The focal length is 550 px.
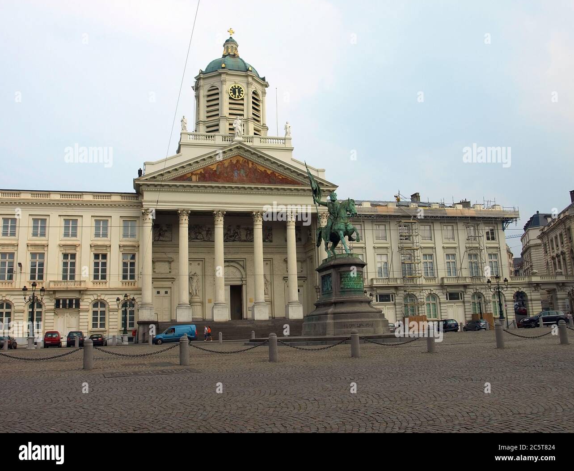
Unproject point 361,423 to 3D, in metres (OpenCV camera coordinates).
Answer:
(1.12, 2.81, 8.18)

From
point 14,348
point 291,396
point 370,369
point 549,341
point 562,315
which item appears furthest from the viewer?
point 562,315

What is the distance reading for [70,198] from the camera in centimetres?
5325

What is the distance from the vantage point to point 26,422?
8.85 m

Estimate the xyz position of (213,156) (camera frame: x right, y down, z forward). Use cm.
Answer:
(-701, -761, 5237)

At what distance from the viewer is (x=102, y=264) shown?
52910 mm

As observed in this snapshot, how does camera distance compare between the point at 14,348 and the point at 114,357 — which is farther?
the point at 14,348

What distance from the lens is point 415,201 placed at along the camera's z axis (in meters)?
70.1

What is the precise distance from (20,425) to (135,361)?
47.6 feet

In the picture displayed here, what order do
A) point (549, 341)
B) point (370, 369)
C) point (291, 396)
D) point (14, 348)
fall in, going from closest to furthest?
point (291, 396) → point (370, 369) → point (549, 341) → point (14, 348)

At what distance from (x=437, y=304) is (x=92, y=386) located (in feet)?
173

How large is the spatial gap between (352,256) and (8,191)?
1503 inches

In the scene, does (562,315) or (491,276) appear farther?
(491,276)

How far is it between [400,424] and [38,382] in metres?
11.1

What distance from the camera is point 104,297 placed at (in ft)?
171

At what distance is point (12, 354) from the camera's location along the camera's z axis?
98.0 feet

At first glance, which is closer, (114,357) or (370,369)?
(370,369)

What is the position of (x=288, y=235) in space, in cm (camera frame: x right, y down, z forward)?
(15, 2, 5416)

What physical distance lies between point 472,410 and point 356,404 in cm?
200

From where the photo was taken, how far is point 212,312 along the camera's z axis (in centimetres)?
5354

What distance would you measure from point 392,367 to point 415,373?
1545 mm

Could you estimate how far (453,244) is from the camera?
6375 cm
